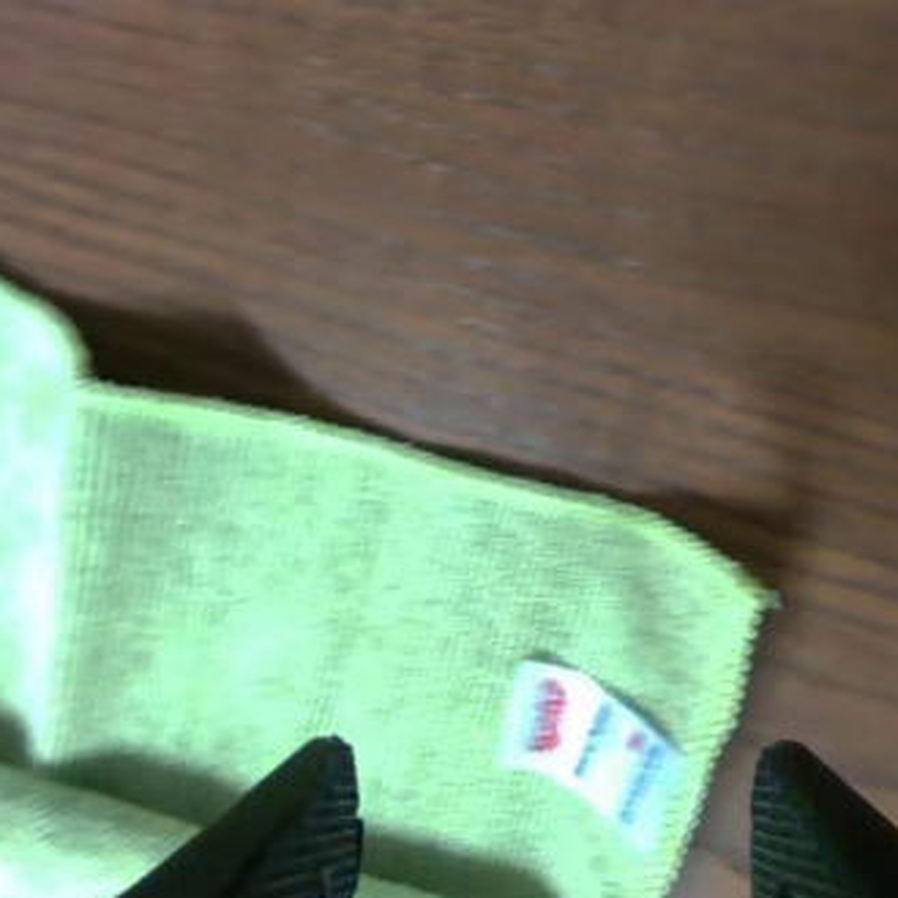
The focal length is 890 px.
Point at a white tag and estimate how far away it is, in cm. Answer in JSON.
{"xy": [577, 738], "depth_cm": 17.4}
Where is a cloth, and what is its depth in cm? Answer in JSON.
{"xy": [55, 585], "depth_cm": 19.4}
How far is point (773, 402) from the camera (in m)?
0.166
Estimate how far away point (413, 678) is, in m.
0.182
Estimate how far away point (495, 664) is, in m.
0.178
